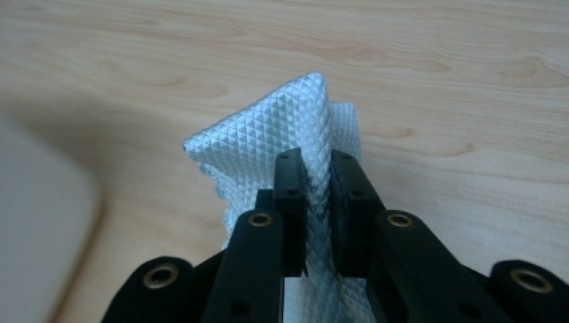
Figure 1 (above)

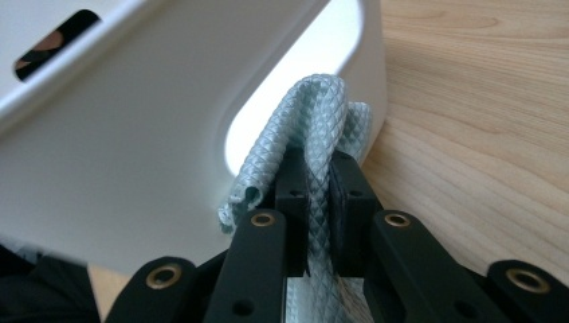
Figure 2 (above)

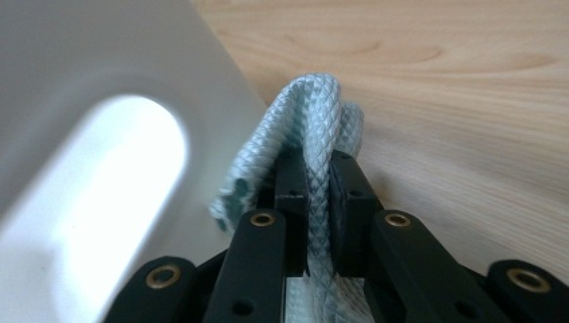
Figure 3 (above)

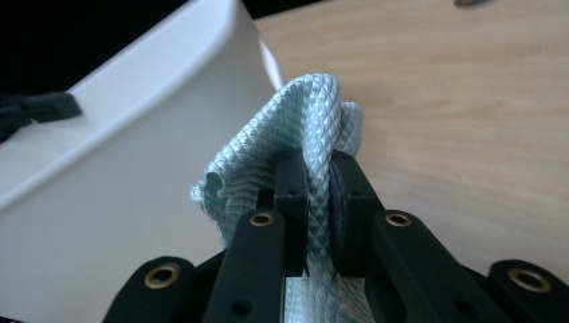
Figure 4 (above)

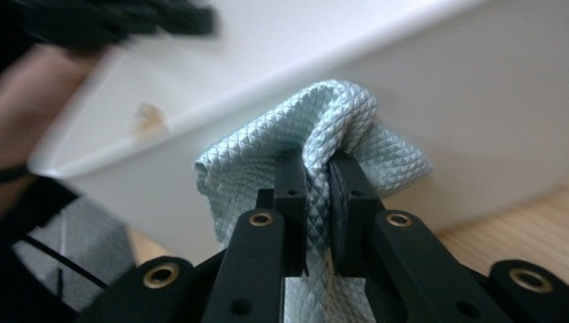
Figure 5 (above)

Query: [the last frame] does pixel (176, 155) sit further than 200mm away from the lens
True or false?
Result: false
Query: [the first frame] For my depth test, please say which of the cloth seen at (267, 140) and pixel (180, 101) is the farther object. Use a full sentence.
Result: Between the cloth seen at (267, 140) and pixel (180, 101), the more distant from the lens is pixel (180, 101).
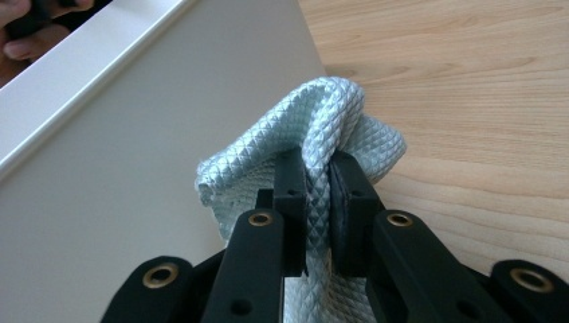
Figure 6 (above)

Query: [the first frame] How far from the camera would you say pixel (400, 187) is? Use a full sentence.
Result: Pixel (400, 187) sits 159mm from the camera.
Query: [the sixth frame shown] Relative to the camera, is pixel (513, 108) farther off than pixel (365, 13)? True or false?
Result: false
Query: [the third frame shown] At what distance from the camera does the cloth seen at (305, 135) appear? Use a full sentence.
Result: From where the picture was taken, the cloth seen at (305, 135) is about 109mm away.
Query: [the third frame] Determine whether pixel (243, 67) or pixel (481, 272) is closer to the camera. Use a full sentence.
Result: When pixel (243, 67) and pixel (481, 272) are compared by distance to the camera, the closer is pixel (481, 272).
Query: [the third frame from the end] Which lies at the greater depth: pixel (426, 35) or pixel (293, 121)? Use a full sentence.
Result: Given pixel (426, 35) and pixel (293, 121), the farther one from the lens is pixel (426, 35).
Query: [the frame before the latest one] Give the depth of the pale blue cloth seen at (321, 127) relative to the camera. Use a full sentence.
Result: The camera sees the pale blue cloth seen at (321, 127) at a depth of 95mm.
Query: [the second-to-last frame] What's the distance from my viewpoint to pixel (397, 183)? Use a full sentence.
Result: The estimated depth of pixel (397, 183) from the camera is 113mm.
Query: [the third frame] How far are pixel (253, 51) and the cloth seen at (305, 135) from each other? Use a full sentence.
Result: The distance from pixel (253, 51) to the cloth seen at (305, 135) is 193mm.
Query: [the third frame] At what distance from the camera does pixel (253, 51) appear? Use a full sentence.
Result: Along the camera's viewing axis, pixel (253, 51) is 274mm out.
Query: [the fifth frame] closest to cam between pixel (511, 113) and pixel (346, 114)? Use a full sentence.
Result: Of pixel (511, 113) and pixel (346, 114), the lower depth value goes to pixel (346, 114).
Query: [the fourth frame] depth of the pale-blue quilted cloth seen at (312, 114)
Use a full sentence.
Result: Seen from the camera, the pale-blue quilted cloth seen at (312, 114) lies at a depth of 107mm.
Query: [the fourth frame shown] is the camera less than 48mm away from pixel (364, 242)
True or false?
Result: false
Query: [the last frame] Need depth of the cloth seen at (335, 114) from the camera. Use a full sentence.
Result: In camera coordinates, the cloth seen at (335, 114) has a depth of 101mm.
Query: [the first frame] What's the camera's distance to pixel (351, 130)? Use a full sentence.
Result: The distance from the camera to pixel (351, 130) is 134mm.
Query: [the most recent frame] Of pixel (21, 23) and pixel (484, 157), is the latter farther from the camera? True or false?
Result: false
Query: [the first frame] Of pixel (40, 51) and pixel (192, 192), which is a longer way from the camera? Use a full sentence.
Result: Between pixel (40, 51) and pixel (192, 192), the one lying at greater depth is pixel (40, 51).
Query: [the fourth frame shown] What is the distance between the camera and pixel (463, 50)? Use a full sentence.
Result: Relative to the camera, pixel (463, 50) sits at a depth of 263mm.
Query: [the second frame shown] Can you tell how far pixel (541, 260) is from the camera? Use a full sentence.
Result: Seen from the camera, pixel (541, 260) lies at a depth of 130mm.
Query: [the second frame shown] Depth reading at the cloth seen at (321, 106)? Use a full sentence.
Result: Looking through the camera, the cloth seen at (321, 106) is about 103mm away.
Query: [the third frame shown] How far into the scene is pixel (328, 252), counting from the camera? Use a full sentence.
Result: From the lens, pixel (328, 252) is about 88mm away.
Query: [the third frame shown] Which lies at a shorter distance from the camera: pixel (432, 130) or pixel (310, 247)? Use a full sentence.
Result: Of pixel (432, 130) and pixel (310, 247), the shallower in depth is pixel (310, 247).
